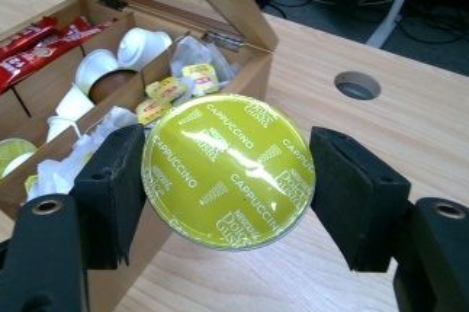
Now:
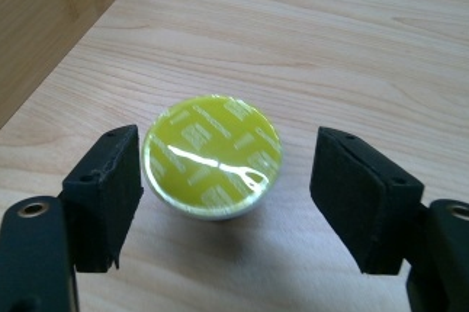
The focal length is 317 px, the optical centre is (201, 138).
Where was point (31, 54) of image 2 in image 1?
hidden
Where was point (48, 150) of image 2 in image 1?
[206, 266]
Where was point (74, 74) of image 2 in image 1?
hidden
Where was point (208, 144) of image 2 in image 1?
moved
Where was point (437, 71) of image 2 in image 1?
out of view
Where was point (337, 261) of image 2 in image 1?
out of view
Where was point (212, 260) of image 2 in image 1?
out of view
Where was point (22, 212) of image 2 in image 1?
on the gripper
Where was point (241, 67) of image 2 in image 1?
hidden
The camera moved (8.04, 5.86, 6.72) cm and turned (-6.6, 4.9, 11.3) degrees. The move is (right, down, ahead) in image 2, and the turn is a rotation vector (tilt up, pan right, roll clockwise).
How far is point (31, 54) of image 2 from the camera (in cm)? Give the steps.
Same point in image 1: hidden, so can't triangulate
Estimated depth ~ 18.2 cm
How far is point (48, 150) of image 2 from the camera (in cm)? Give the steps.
Same point in image 1: (206, 266)
Lens distortion: small
With the camera's turn undone = (206, 266) rotated by (6.6, -4.9, -11.3) degrees = (200, 225)
Shift in x = 200 - 48 = 152 px
Pixels from centre = 200 - 201 = -1 px
Depth = (focal length * move right - pixels from centre * move ahead) / shift = (317 * 8.04 - (-1) * 6.72) / 152 = (2548.68 - (-6.72)) / 152 = 2555.4 / 152 = 16.8 cm
